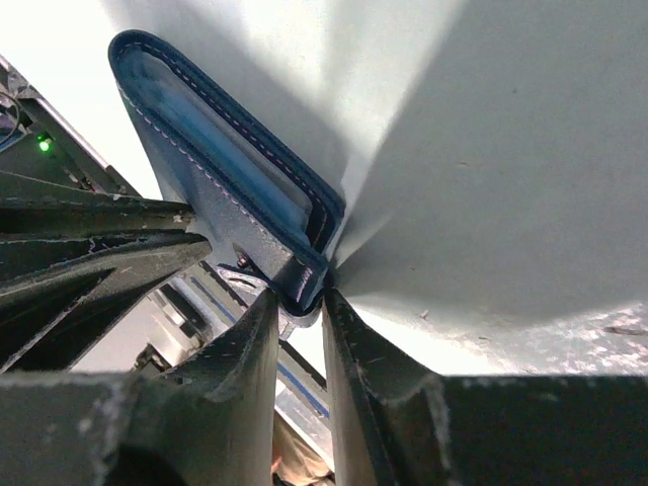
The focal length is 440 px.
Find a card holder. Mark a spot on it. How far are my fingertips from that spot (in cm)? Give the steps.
Where the fingertips would meet: pixel (300, 295), depth ≈ 14.9 cm
Card holder: pixel (267, 207), depth ≈ 10.4 cm
Ahead = object depth − fingertip depth = 10.4 − 14.9 = -4.5 cm
Right of the fingertips ≈ -0.8 cm
Down from the fingertips ≈ -2.6 cm
Total distance = √(ahead² + right² + down²) = √((-4.5)² + (-0.8)² + (-2.6)²) = 5.3 cm
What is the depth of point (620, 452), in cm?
3.1
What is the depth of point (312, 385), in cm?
30.8
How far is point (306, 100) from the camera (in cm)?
8.5
